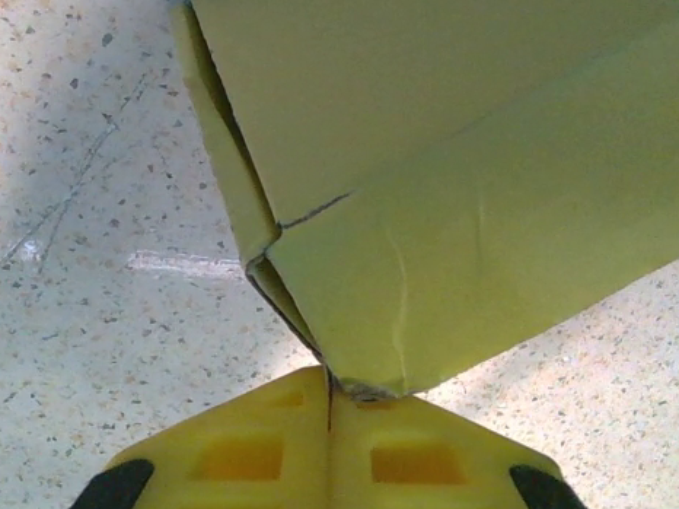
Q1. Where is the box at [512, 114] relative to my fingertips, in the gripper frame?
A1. Right 24 mm / up 48 mm / forward 7 mm

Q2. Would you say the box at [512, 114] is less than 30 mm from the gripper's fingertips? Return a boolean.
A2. False

